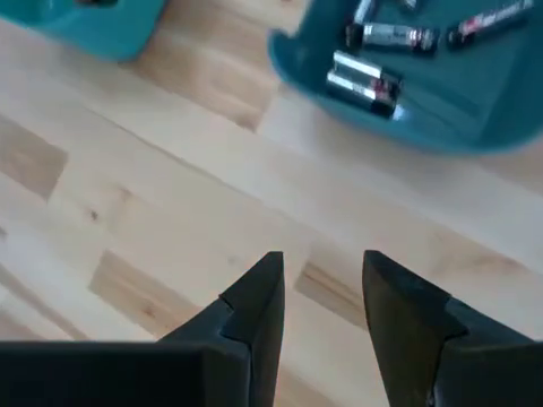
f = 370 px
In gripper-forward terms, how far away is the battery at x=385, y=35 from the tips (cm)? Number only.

17.5

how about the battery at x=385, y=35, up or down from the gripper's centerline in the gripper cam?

up

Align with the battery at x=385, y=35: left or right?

right

